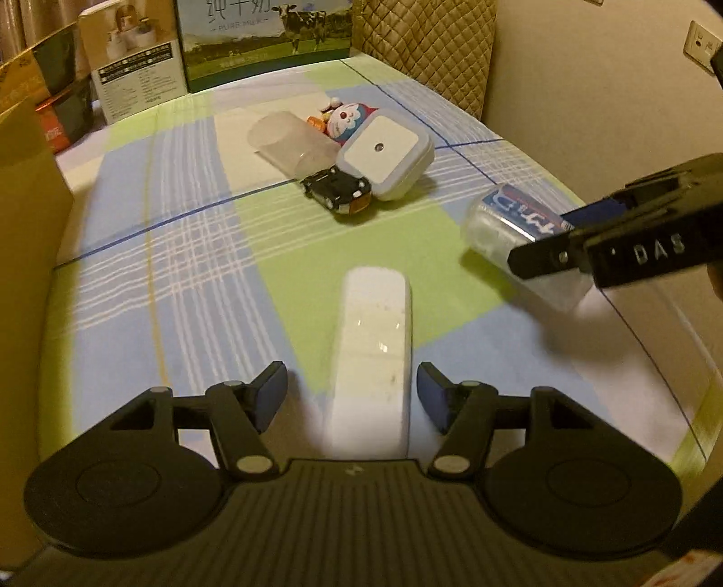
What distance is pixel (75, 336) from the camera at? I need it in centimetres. 17.0
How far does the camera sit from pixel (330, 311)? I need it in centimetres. 19.5
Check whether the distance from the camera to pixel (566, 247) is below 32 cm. yes
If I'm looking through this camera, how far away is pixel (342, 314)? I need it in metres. 0.176
